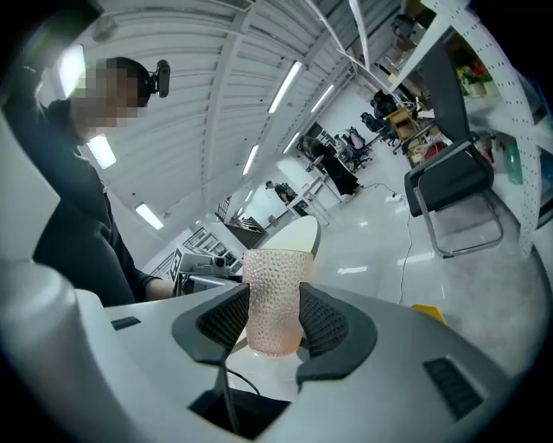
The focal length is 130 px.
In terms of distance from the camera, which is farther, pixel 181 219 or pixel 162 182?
pixel 181 219

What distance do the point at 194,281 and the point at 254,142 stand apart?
4.545 meters

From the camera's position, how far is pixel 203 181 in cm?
338.6

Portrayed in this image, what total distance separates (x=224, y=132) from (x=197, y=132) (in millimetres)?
729

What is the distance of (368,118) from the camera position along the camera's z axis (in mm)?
3162

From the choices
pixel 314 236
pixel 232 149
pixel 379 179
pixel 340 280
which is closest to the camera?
pixel 314 236

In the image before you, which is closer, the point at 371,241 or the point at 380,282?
the point at 380,282

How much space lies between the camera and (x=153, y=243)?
3166mm

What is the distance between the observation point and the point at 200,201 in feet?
13.391

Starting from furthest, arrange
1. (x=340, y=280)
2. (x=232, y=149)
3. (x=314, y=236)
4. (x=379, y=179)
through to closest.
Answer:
1. (x=232, y=149)
2. (x=379, y=179)
3. (x=340, y=280)
4. (x=314, y=236)

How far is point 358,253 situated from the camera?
4.019ft

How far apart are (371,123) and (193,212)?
272.04 inches

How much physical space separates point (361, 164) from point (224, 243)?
4972 mm

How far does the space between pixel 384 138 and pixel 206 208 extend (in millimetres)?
5630

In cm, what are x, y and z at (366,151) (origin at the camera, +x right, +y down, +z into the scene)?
(311.7, -220.2, 355.2)

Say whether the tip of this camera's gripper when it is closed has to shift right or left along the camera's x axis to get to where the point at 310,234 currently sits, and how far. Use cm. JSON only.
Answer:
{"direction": "right", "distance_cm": 16.3}

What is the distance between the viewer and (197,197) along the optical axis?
3797mm

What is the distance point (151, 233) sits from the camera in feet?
8.633

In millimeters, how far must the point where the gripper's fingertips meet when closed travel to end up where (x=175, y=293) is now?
175

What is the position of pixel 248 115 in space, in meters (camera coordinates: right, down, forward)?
(-0.597, -2.442, 2.631)

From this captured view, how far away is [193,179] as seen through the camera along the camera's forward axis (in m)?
3.010

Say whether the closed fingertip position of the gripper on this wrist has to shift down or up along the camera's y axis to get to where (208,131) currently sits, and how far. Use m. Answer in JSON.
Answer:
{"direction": "up", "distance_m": 1.695}

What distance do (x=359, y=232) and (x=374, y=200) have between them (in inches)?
25.92

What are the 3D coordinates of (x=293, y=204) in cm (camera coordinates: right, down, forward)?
(40.9, -27.2, 266.6)

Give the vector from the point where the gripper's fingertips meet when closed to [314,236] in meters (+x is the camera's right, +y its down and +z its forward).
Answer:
(0.164, 0.020, 0.383)

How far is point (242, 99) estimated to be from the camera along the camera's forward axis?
6.846 ft

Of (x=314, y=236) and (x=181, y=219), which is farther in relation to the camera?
(x=181, y=219)
